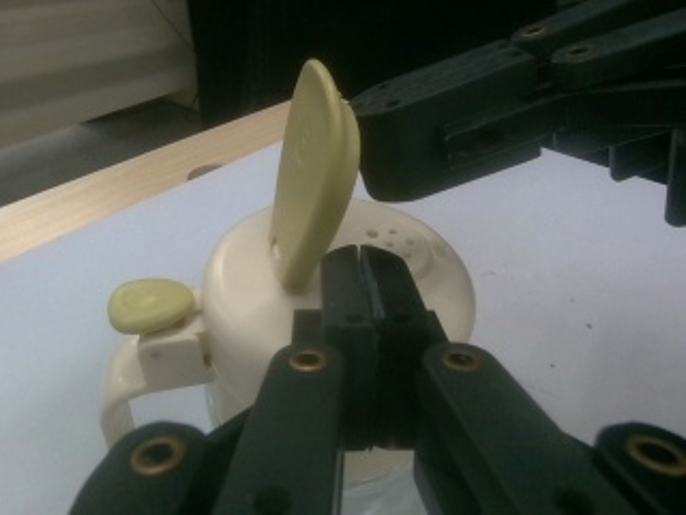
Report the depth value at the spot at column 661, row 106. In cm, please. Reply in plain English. The z-distance from the camera to the spot at column 661, row 106 is 9.2 cm.
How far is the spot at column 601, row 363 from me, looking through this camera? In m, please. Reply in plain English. The camera is separated from the spot at column 601, row 363 by 0.268 m.
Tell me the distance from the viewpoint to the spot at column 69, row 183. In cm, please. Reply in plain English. The spot at column 69, row 183 is at a depth of 39.1 cm.
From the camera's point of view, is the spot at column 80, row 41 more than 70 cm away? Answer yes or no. Yes.
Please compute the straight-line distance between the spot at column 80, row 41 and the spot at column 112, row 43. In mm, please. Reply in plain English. The spot at column 80, row 41 and the spot at column 112, row 43 are 103 mm apart.
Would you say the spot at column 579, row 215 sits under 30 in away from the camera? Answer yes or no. Yes.
